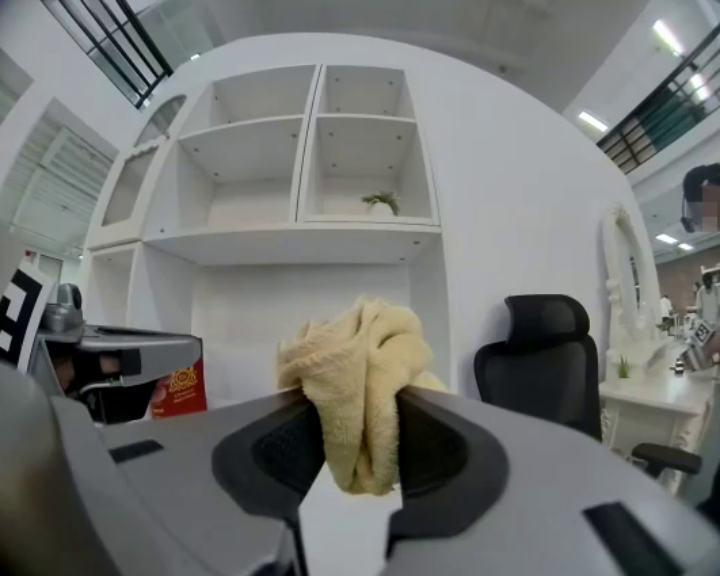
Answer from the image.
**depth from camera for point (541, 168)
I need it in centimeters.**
approx. 67 centimeters

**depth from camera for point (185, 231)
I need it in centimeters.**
approx. 36 centimeters

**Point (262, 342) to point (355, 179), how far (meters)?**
approx. 0.61 meters

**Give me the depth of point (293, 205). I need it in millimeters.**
approx. 379 millimeters

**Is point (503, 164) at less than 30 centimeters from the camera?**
nope

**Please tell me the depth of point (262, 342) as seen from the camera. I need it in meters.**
approx. 0.58 meters

